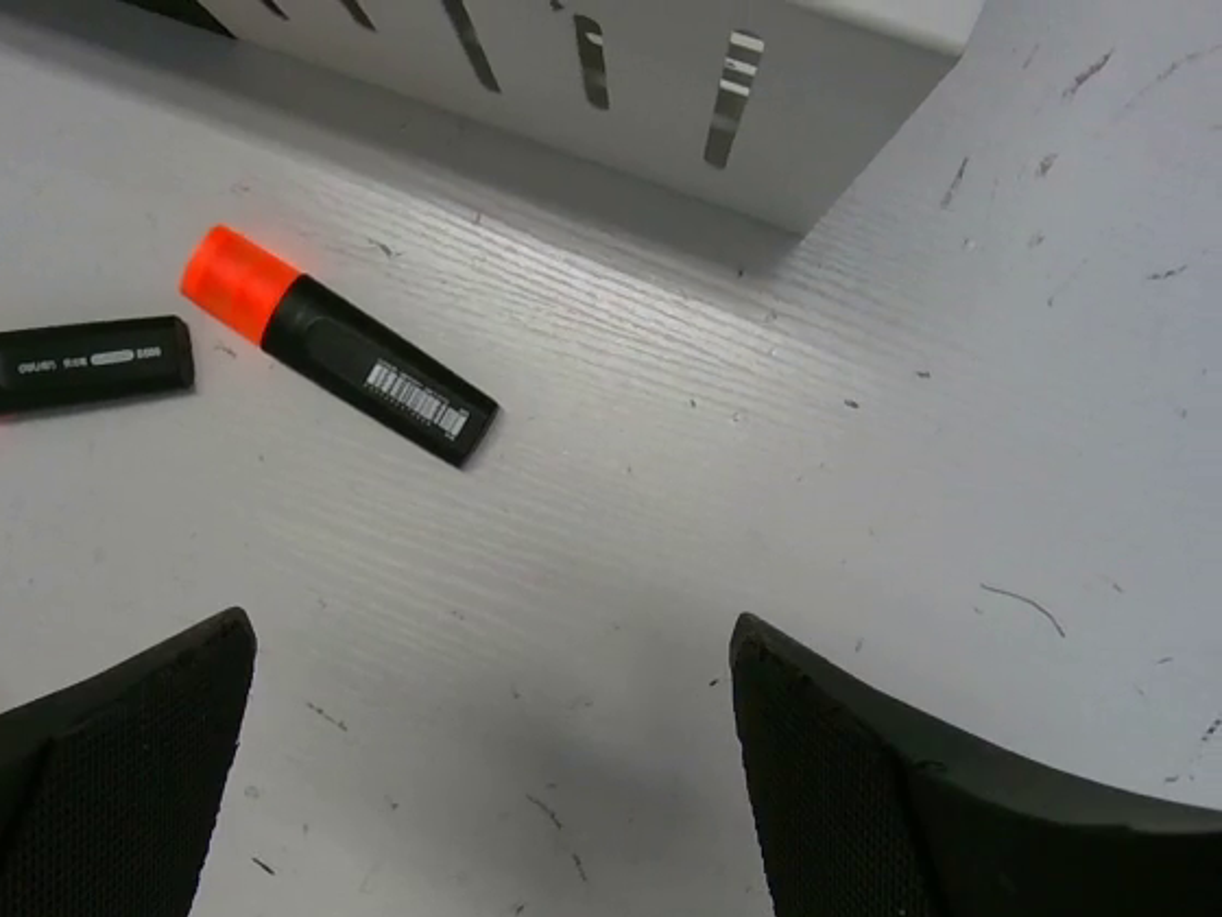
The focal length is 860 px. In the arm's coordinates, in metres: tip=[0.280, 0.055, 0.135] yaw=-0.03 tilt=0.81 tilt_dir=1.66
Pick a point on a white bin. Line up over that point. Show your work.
White bin: pixel (655, 86)
Where the gripper would land: (555, 557)
Gap right in the image ≈ 0.028 m
Gap up in the image ≈ 0.111 m
Image right, in the arm's axes = (cos(yaw), sin(yaw)) = (cos(-0.03), sin(-0.03)) = (1.000, -0.030)
Image up, in the arm's axes = (-sin(yaw), cos(yaw)) = (0.030, 1.000)
Move = gap right · image right + gap up · image up = 0.028 · (1.000, -0.030) + 0.111 · (0.030, 1.000) = (0.031, 0.110) m
Goal = tip + move = (0.280, 0.055) + (0.031, 0.110) = (0.311, 0.165) m
Distance to move = √(0.031² + 0.110²) = 0.114 m
Lined up already (within 0.02 m)? 0.114 ≥ 0.02, so no
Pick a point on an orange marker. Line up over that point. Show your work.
Orange marker: pixel (339, 346)
Where the gripper would land: (555, 557)
Gap right in the image ≈ -0.065 m
Gap up in the image ≈ 0.065 m
Image right, in the arm's axes = (cos(yaw), sin(yaw)) = (cos(-0.03), sin(-0.03)) = (1.000, -0.030)
Image up, in the arm's axes = (-sin(yaw), cos(yaw)) = (0.030, 1.000)
Move = gap right · image right + gap up · image up = -0.065 · (1.000, -0.030) + 0.065 · (0.030, 1.000) = (-0.063, 0.067) m
Goal = tip + move = (0.280, 0.055) + (-0.063, 0.067) = (0.217, 0.122) m
Distance to move = √((-0.063)² + 0.067²) = 0.092 m
Lined up already (within 0.02 m)? 0.092 ≥ 0.02, so no
